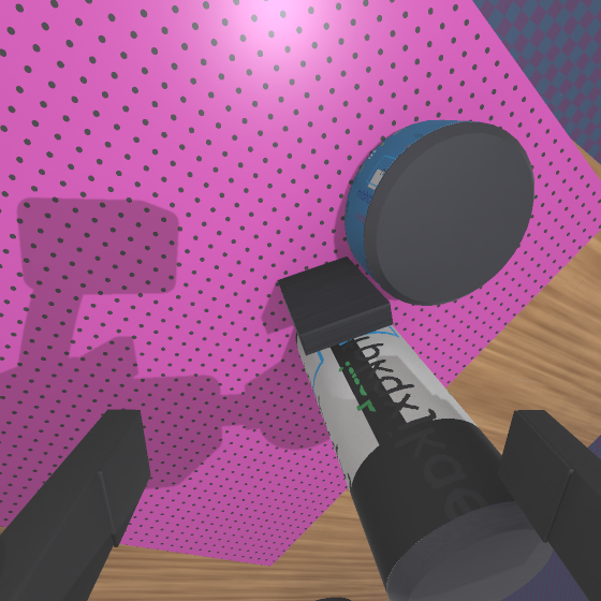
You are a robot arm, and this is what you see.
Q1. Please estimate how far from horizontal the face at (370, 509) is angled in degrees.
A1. 90

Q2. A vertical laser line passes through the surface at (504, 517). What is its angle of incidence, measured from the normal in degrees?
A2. 45

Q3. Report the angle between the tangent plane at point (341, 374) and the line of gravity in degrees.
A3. 0

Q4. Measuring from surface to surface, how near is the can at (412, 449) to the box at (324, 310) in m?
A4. 0.006

